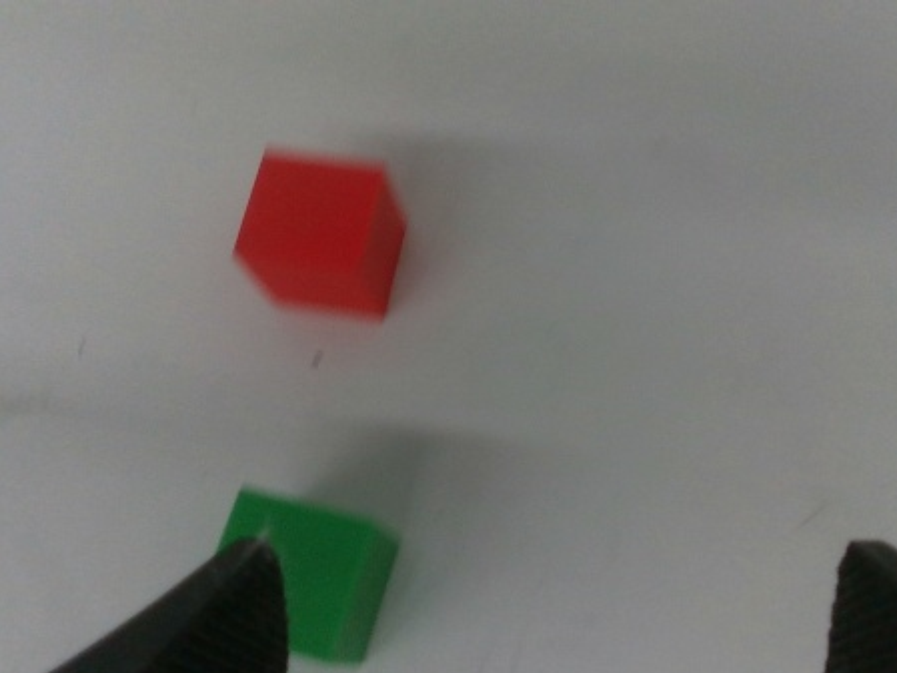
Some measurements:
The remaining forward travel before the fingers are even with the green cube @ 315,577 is 15.5 centimeters.
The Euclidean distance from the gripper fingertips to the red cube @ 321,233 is 24.0 centimeters.
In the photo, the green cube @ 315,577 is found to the left of the gripper.
